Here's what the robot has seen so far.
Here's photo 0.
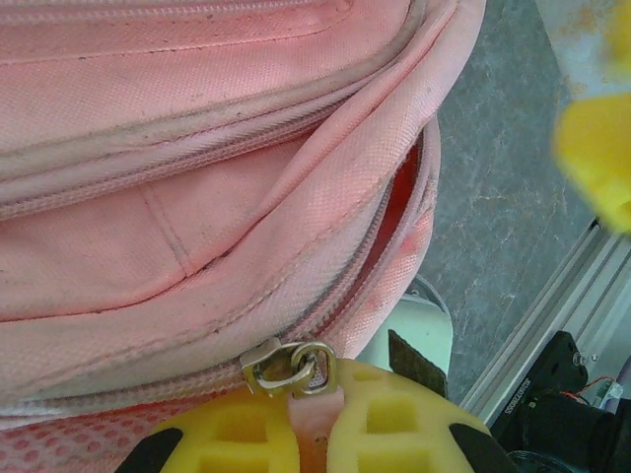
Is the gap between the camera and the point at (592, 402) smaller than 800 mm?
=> yes
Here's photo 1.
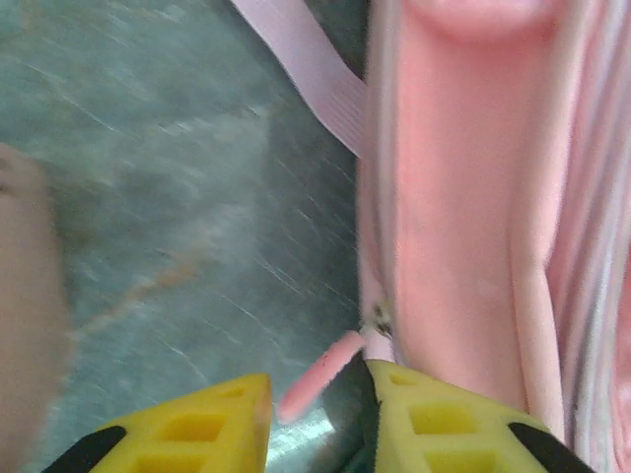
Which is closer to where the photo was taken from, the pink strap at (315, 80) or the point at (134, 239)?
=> The point at (134, 239) is closest.
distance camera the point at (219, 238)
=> 143 mm.
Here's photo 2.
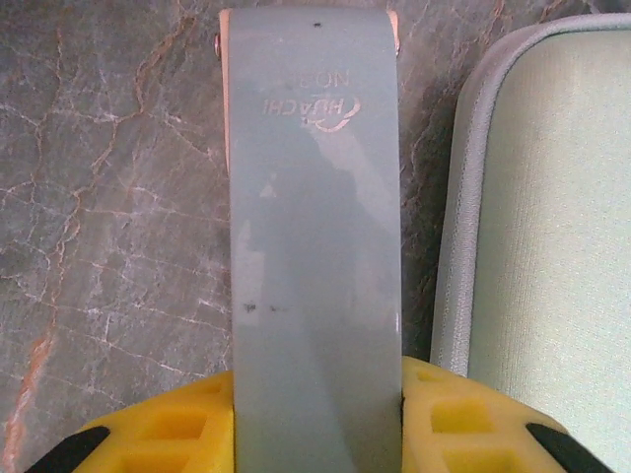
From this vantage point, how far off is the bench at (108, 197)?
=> 120 mm or so.
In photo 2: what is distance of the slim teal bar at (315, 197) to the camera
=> Close to 69 mm.
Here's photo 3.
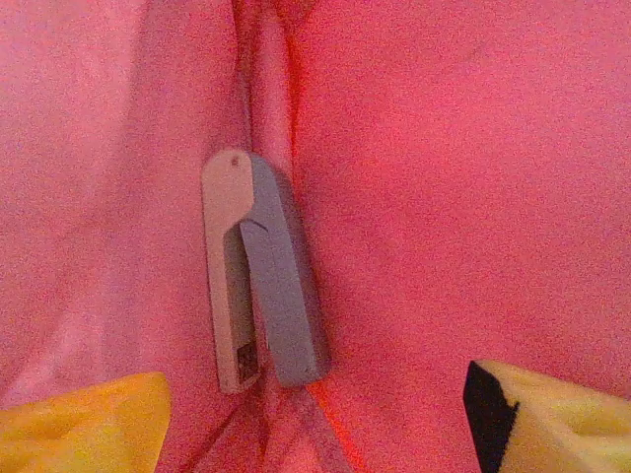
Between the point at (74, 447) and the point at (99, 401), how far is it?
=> Somewhere around 15 mm.
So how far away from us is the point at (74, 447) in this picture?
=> It's roughly 64 mm from the lens.
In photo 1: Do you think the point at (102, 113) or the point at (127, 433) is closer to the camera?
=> The point at (127, 433).
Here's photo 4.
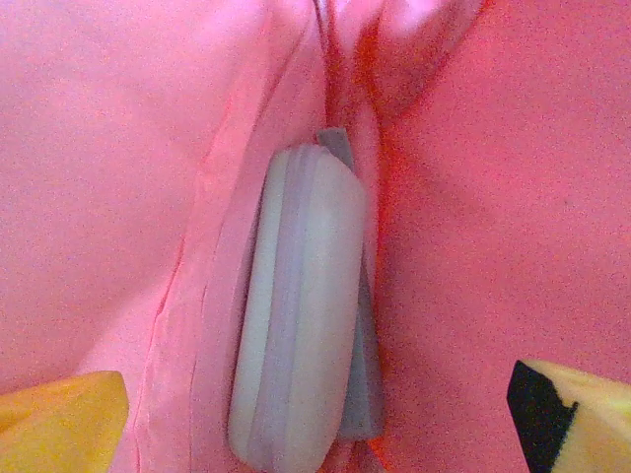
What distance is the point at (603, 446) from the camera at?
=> It's about 64 mm away.
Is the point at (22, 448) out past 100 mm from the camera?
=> no
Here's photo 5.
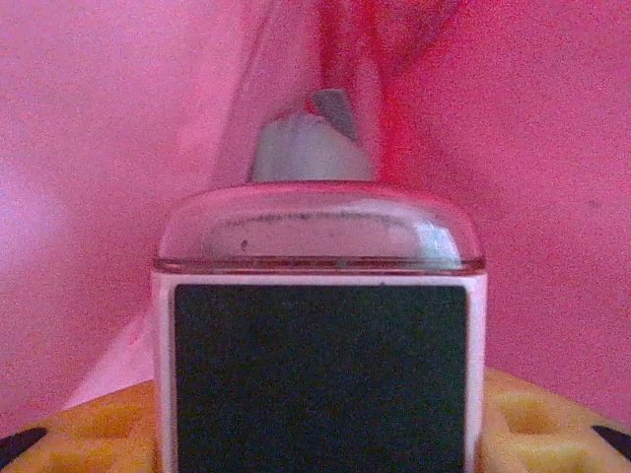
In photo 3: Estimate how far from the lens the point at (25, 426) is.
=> 72 mm from the camera.
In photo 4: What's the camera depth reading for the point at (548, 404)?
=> Roughly 75 mm from the viewpoint.
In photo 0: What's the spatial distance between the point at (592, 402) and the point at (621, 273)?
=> I get 174 mm.
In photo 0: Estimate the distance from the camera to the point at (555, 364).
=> Maybe 401 mm.
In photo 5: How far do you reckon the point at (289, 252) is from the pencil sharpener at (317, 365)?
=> Looks like 18 mm.
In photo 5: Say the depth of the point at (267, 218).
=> About 60 mm from the camera.
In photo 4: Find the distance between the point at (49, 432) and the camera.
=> It's about 68 mm away.
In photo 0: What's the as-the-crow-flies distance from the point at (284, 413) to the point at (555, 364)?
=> Just about 437 mm.
